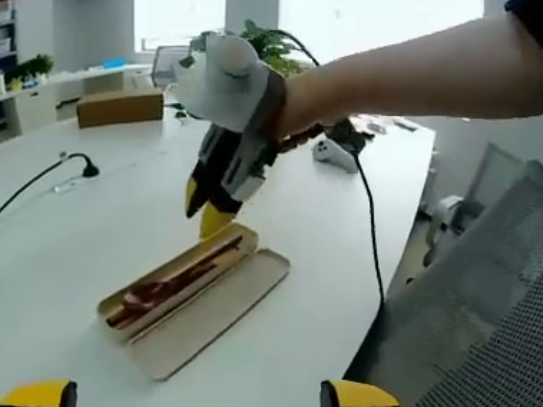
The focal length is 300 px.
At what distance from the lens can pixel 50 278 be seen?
31.1 cm

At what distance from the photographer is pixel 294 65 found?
1.017 metres

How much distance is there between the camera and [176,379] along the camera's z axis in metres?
0.243

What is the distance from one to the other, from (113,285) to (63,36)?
5.715 m

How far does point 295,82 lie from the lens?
25.7 cm

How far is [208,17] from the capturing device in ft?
9.923

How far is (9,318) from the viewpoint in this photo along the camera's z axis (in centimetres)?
23.9

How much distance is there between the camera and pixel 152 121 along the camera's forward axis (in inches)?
37.31

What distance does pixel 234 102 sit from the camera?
0.221m

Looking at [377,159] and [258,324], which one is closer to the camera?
[258,324]

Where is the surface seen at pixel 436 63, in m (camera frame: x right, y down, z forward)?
(0.143, -0.119, 0.208)

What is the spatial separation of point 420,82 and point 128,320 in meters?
0.360

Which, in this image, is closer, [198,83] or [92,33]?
[198,83]

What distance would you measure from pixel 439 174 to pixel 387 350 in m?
2.227

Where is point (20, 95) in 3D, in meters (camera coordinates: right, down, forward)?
(-2.162, -1.103, 1.934)

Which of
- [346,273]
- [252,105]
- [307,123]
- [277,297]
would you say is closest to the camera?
[252,105]

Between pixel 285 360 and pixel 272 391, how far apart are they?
0.040 m

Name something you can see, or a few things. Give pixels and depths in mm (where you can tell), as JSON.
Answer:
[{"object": "grey mesh chair", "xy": [509, 328]}, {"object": "cutlery case", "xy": [192, 288], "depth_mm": 337}, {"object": "white oval table", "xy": [20, 285], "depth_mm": 287}]
